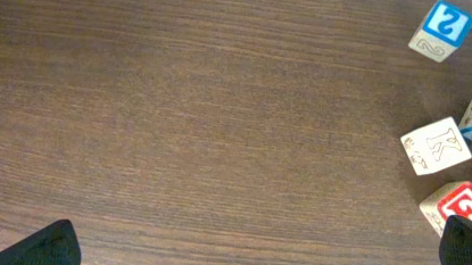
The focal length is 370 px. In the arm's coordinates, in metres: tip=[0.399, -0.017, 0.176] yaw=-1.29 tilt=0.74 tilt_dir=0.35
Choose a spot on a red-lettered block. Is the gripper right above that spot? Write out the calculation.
Red-lettered block: at (457, 199)
Going straight down, the gripper lands at: (275, 222)
Error right in the picture ≈ 0.120 m
Error up in the picture ≈ 0.016 m
Picture right, in the arm's axes = (cos(yaw), sin(yaw)) = (cos(-1.29), sin(-1.29)) = (0.277, -0.961)
Picture up, in the arm's axes = (-sin(yaw), cos(yaw)) = (0.961, 0.277)
Move = error right · picture right + error up · picture up = 0.120 · (0.277, -0.961) + 0.016 · (0.961, 0.277) = (0.049, -0.111) m
New position = tip + move = (0.399, -0.017) + (0.049, -0.111) = (0.448, -0.128) m
Distance to move = √(0.049² + (-0.111)²) = 0.121 m
Lined up (within 0.02 m)? 0.121 ≥ 0.02, so no
